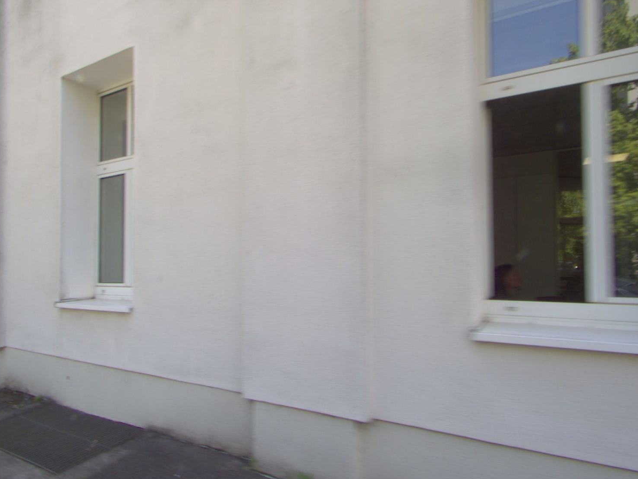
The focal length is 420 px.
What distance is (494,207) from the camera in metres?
2.72

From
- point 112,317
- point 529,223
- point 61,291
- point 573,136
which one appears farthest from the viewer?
point 529,223

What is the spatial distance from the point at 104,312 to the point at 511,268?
3.66 metres

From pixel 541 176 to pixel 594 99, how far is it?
4.79m

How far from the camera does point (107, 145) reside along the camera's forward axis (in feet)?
15.6

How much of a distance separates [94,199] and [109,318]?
1505mm

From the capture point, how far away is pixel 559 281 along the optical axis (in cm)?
652

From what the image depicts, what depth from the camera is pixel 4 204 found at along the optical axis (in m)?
4.73

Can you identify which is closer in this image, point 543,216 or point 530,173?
point 543,216

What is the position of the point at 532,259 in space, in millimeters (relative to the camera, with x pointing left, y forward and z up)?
(-3145, 6475, -296)

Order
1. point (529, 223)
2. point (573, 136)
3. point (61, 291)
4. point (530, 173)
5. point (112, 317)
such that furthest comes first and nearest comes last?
1. point (530, 173)
2. point (529, 223)
3. point (573, 136)
4. point (61, 291)
5. point (112, 317)

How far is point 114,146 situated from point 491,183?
164 inches

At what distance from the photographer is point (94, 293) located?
4.51m

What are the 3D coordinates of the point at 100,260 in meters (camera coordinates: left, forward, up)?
(2.42, 4.53, -0.22)

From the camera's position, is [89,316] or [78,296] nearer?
[89,316]

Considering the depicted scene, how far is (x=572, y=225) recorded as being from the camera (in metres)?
8.91

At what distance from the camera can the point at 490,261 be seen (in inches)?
107

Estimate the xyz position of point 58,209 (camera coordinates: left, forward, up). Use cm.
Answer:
(272, 425, 30)

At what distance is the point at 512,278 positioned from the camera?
392 centimetres

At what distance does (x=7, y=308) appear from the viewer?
15.3 ft

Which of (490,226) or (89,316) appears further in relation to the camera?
(89,316)

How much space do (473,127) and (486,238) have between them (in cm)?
68

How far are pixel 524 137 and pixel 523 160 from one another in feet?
3.49
